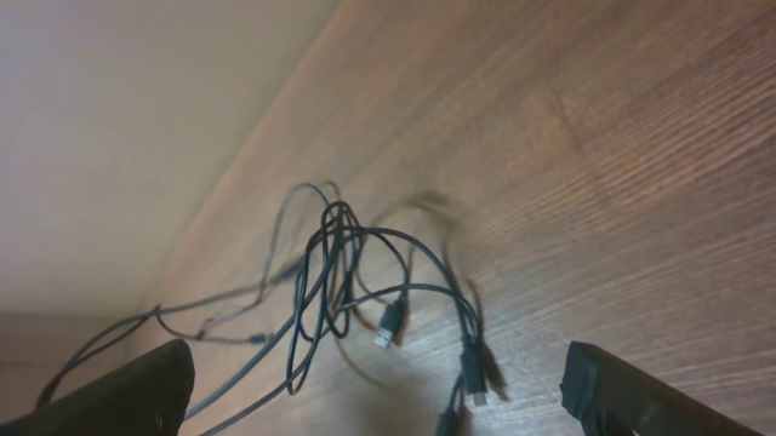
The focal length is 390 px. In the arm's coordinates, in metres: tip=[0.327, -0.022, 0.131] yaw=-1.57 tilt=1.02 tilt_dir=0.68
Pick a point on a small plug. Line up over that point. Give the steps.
Small plug: pixel (392, 319)
Spot straight below the gripper: (596, 349)
Error right in the picture ≈ -0.141 m
Error up in the picture ≈ 0.018 m
Picture right, in the arm's axes = (cos(yaw), sin(yaw)) = (cos(-1.57), sin(-1.57)) = (0.001, -1.000)
Picture up, in the arm's axes = (-sin(yaw), cos(yaw)) = (1.000, 0.001)
Move = error right × picture right + error up × picture up = -0.141 × (0.001, -1.000) + 0.018 × (1.000, 0.001) = (0.018, 0.141) m
Target = tip + move = (0.327, -0.022) + (0.018, 0.141) = (0.345, 0.119) m
Distance to move = √(0.018² + 0.141²) = 0.142 m
Lined up before moving (within 0.02 m)? 0.142 ≥ 0.02, so no
